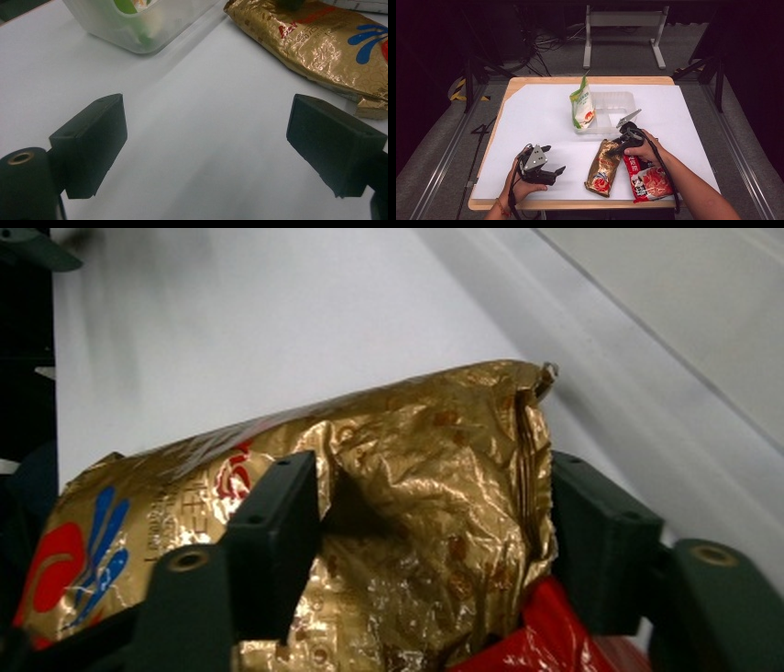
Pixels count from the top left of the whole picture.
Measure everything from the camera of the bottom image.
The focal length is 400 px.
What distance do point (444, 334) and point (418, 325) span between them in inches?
0.44

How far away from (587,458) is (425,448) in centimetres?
4.9

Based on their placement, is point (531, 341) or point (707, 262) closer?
point (707, 262)

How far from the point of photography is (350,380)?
149mm

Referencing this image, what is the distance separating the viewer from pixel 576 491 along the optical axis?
7.3 centimetres

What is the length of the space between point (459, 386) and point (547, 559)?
0.05 m

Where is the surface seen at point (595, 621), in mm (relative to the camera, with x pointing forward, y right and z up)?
(65, 33, -28)

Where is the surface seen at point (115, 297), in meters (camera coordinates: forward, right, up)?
(0.224, -0.155, 0.086)

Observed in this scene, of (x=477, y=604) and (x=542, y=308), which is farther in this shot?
(x=542, y=308)

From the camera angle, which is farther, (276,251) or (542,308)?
(276,251)

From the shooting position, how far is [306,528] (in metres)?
0.08

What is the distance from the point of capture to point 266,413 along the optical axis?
0.518 ft

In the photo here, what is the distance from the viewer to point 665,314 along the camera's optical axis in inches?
4.15

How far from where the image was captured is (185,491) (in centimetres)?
11.9

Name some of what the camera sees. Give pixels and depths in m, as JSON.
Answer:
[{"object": "gold bag", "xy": [404, 494], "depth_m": 0.090}]

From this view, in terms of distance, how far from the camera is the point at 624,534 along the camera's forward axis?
0.06 m

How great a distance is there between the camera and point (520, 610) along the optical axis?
7.6 centimetres

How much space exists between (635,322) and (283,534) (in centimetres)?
11.6
